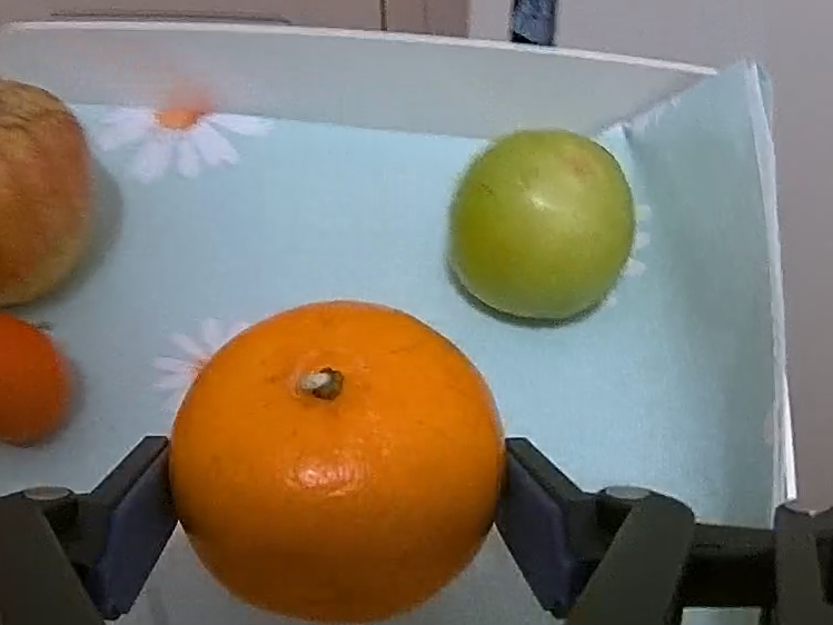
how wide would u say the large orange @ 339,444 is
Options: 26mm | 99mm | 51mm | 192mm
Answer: 51mm
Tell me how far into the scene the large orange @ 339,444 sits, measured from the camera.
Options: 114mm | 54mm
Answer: 114mm
